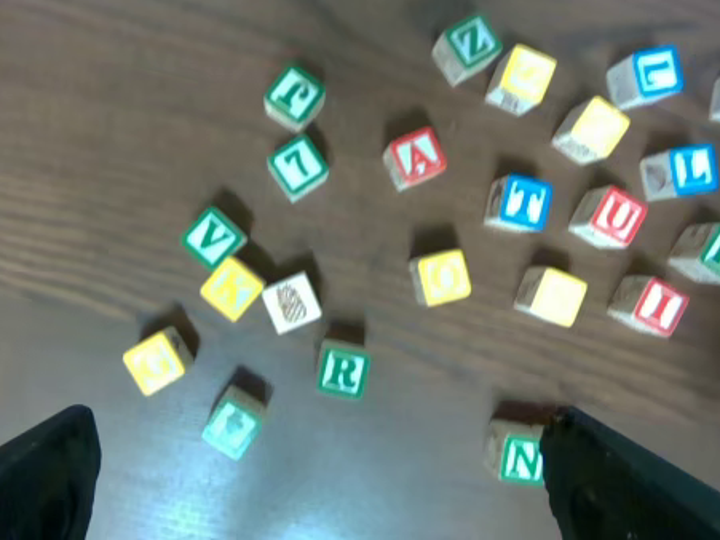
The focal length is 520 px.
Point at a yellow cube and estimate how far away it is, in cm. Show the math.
Location: (233, 286)
Edges: (216, 307), (248, 270)
Size in the image = √((248 − 216)² + (307 − 270)²) = 49 px
Physical size ≈ 3.0 cm
Depth = focal length × physical size ÷ size in the image = 520 × 3.0 ÷ 49 = 31.8 cm
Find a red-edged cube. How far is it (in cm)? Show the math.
Location: (414, 155)
Edges: (389, 169), (440, 147)
Size in the image = √((440 − 389)² + (169 − 147)²) = 56 px
Physical size ≈ 3.6 cm
Depth = focal length × physical size ÷ size in the image = 520 × 3.6 ÷ 56 = 33.4 cm
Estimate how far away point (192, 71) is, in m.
0.362
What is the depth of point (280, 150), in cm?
33.3
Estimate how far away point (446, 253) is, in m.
0.335
